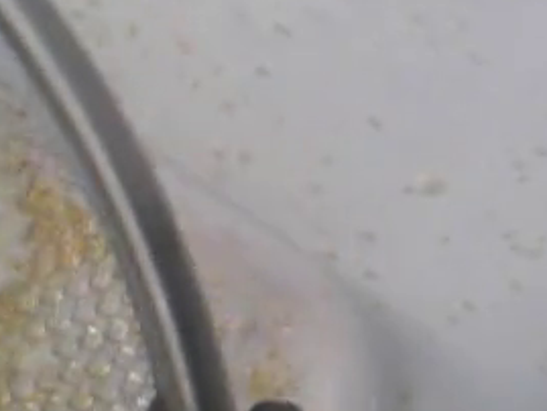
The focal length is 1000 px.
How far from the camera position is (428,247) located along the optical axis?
21.0 centimetres

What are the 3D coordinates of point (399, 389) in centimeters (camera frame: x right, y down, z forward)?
(2.6, 3.8, 20.8)

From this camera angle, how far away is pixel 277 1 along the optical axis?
0.22 m

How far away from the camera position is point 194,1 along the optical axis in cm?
21.9

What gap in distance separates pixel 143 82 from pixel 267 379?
0.07 metres

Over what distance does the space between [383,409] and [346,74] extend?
0.232 ft

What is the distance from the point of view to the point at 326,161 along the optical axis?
0.21 m

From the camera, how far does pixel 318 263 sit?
212mm

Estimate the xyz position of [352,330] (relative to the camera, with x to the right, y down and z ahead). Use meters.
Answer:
(0.016, 0.026, 0.208)

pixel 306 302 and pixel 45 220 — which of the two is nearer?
pixel 45 220

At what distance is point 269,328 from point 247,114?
0.151 ft

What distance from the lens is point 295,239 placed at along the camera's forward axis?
21.3 centimetres

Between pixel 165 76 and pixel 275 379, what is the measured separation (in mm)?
69

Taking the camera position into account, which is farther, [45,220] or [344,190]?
[344,190]

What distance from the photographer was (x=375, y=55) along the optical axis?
21.4 centimetres

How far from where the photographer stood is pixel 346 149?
0.699 feet

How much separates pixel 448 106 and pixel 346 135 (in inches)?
0.85

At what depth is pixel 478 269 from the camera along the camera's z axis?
0.684 feet

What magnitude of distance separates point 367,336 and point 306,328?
0.044 feet

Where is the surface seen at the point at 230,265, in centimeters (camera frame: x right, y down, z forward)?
(-0.9, 1.3, 21.0)
